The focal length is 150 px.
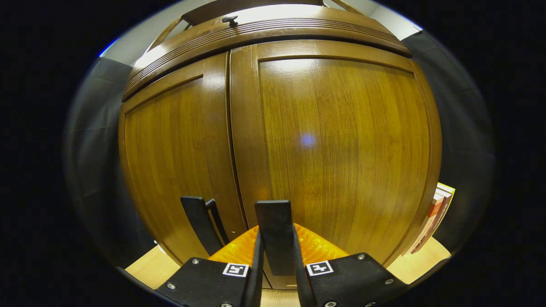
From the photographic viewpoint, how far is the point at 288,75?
136mm

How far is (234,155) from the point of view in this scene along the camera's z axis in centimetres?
14.7

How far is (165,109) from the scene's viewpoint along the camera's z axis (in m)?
0.15

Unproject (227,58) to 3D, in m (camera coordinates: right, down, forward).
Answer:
(-0.054, -0.131, 0.134)

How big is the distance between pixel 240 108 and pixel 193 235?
0.777 ft

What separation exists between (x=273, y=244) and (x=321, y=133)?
0.441 feet

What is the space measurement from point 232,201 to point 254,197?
2.6 cm

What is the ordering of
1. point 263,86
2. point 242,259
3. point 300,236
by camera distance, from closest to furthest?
point 242,259, point 300,236, point 263,86

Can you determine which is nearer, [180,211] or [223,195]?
[223,195]

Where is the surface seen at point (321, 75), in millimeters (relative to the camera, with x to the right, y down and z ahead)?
(52, -98, 133)

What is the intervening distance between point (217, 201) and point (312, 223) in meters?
0.12

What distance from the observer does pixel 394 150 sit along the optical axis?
5.35 inches

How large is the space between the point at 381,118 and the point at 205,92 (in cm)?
20.8

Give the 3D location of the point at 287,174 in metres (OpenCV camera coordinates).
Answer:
(0.016, 0.026, 0.153)

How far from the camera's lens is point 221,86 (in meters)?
0.14

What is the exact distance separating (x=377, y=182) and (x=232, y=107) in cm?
19.8

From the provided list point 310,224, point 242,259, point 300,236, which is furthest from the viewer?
point 310,224

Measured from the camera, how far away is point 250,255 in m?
0.08

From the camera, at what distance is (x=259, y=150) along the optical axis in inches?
5.67

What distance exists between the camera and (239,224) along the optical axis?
15.2cm

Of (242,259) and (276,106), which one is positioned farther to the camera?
(276,106)

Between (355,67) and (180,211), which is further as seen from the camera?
(180,211)

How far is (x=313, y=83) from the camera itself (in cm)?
13.5
